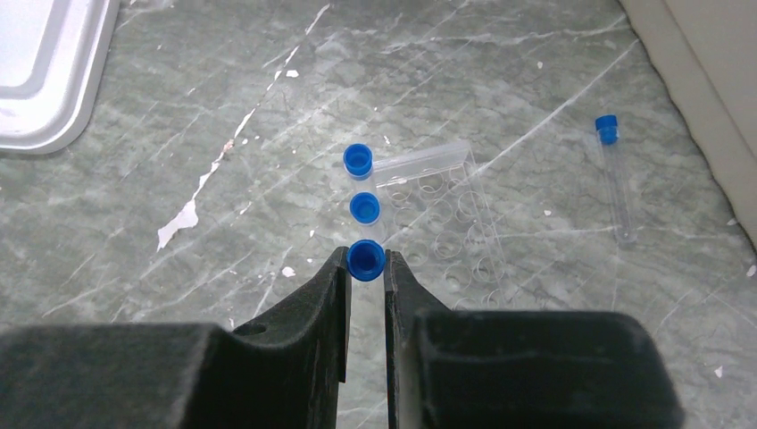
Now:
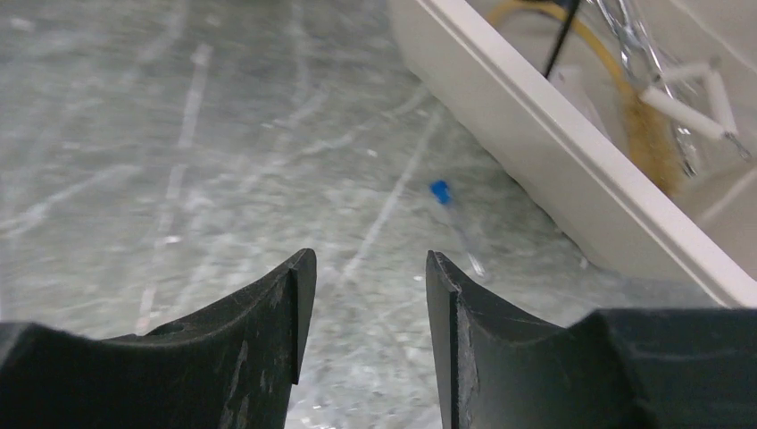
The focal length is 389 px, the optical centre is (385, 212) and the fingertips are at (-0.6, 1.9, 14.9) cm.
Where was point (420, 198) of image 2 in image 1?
[579, 130]
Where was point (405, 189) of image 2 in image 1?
[564, 114]
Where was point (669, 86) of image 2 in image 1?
out of view
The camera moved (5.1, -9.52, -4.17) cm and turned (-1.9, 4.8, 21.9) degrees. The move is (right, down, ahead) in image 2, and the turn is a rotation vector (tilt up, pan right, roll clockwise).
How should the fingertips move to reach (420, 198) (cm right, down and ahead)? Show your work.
In image 1: (579, 130)
Lens distortion: small
With the camera's turn undone = (579, 130) rotated by (1.9, -4.8, -21.9) degrees = (497, 61)
Disparity in y = 61 - 198 = -137 px
Pixels from centre = 61 - 212 = -151 px
Depth = (focal length · move down - pixels from centre · move ahead) / disparity = (389 · (-9.52) - (-151) · (-4.17)) / (-137) = (-3703.28 - 629.67) / (-137) = -4332.95 / (-137) = 31.6 cm
Right of the camera = (x - centre x) · depth / focal length = (420 - 385) · 31.6 / 389 = 2.8 cm
Down from the camera = (y - centre y) · depth / focal length = (198 - 212) · 31.6 / 389 = -1.1 cm
Offset = (right, down, depth) - fingertips = (2.8, -1.1, 31.6) - (-0.6, 1.9, 14.9) = (3.4, -3.0, 16.7) cm
Between the fingers? no
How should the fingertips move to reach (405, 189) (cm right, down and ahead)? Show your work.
In image 1: (564, 114)
Lens distortion: small
With the camera's turn undone = (564, 114) rotated by (1.9, -4.8, -21.9) degrees = (478, 51)
Disparity in y = 51 - 189 = -138 px
Pixels from centre = 51 - 212 = -161 px
Depth = (focal length · move down - pixels from centre · move ahead) / disparity = (389 · (-9.52) - (-161) · (-4.17)) / (-138) = (-3703.28 - 671.37) / (-138) = -4374.65 / (-138) = 31.7 cm
Right of the camera = (x - centre x) · depth / focal length = (405 - 385) · 31.7 / 389 = 1.6 cm
Down from the camera = (y - centre y) · depth / focal length = (189 - 212) · 31.7 / 389 = -1.9 cm
Offset = (right, down, depth) - fingertips = (1.6, -1.9, 31.7) - (-0.6, 1.9, 14.9) = (2.2, -3.8, 16.8) cm
Between the fingers? no
